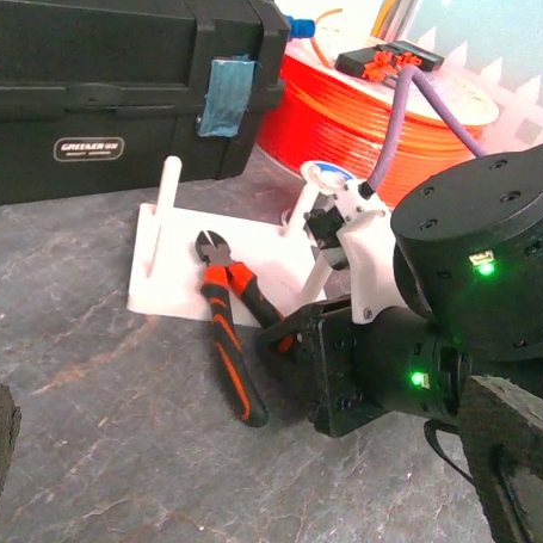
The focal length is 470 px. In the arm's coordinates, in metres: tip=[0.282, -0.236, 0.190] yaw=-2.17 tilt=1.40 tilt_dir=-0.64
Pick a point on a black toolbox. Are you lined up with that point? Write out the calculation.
Black toolbox: pixel (74, 74)
Where the gripper would land if lowered vertically: below the image
Error right in the image ≈ -0.125 m
Error up in the image ≈ 0.303 m
Image right, in the arm's axes = (cos(yaw), sin(yaw)) = (cos(-2.17), sin(-2.17)) = (-0.564, -0.826)
Image up, in the arm's axes = (-sin(yaw), cos(yaw)) = (0.826, -0.564)
Move = error right * image right + error up * image up = -0.125 * (-0.564, -0.826) + 0.303 * (0.826, -0.564) = (0.321, -0.068) m
New position = tip + move = (0.282, -0.236) + (0.321, -0.068) = (0.603, -0.304) m
Distance to move = sqrt(0.321^2 + (-0.068)^2) = 0.328 m
Lined up (within 0.02 m)? 0.328 >= 0.02, so no
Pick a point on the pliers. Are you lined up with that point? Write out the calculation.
Pliers: pixel (223, 275)
Where the gripper would land if lowered vertically: below the image
Error right in the image ≈ 0.013 m
Error up in the image ≈ 0.228 m
Image right, in the arm's axes = (cos(yaw), sin(yaw)) = (cos(-2.17), sin(-2.17)) = (-0.564, -0.826)
Image up, in the arm's axes = (-sin(yaw), cos(yaw)) = (0.826, -0.564)
Move = error right * image right + error up * image up = 0.013 * (-0.564, -0.826) + 0.228 * (0.826, -0.564) = (0.181, -0.139) m
New position = tip + move = (0.282, -0.236) + (0.181, -0.139) = (0.463, -0.375) m
Distance to move = sqrt(0.181^2 + (-0.139)^2) = 0.228 m
Lined up (within 0.02 m)? 0.228 >= 0.02, so no
